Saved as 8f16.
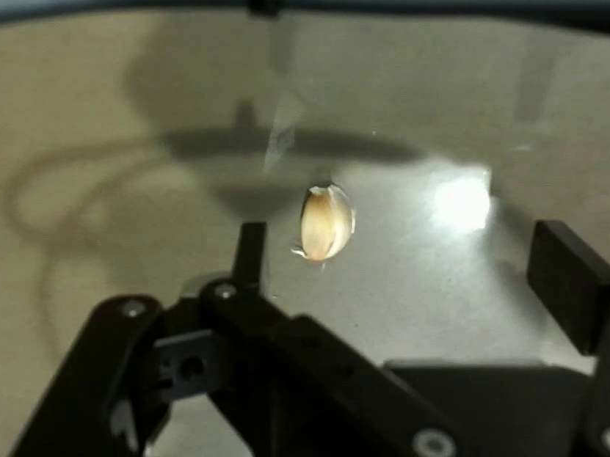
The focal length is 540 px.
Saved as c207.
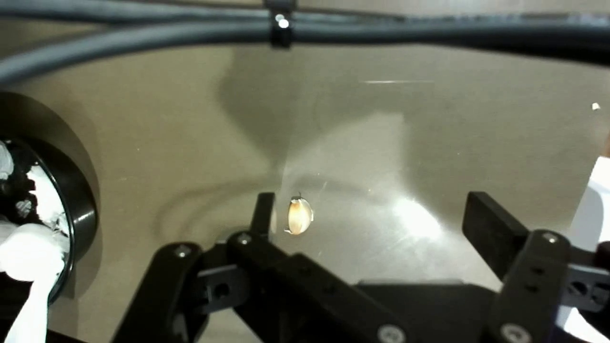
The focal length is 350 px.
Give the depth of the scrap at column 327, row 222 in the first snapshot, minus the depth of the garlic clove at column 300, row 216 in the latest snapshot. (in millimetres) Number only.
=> -83
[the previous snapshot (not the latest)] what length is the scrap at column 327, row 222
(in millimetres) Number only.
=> 32
